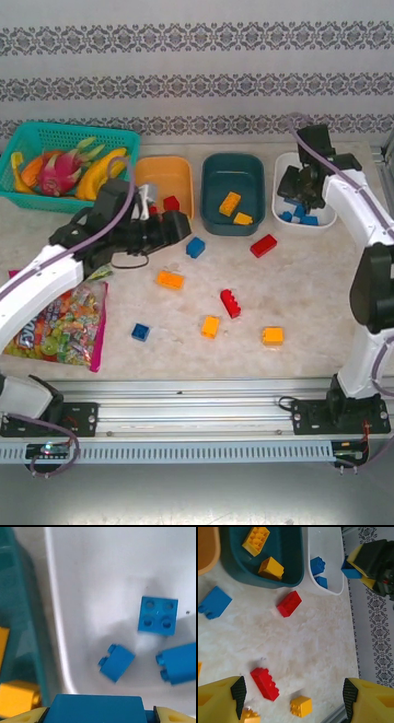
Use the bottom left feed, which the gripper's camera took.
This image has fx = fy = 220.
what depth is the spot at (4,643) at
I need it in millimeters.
Roughly 251 mm

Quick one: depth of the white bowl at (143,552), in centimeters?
Roughly 24.0 cm

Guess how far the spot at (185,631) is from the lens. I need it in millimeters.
Roughly 223 mm

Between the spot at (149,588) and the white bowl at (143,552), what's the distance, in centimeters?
Roughly 4.0 cm

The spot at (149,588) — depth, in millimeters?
Roughly 235 mm

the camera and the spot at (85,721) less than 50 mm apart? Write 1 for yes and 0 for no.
0

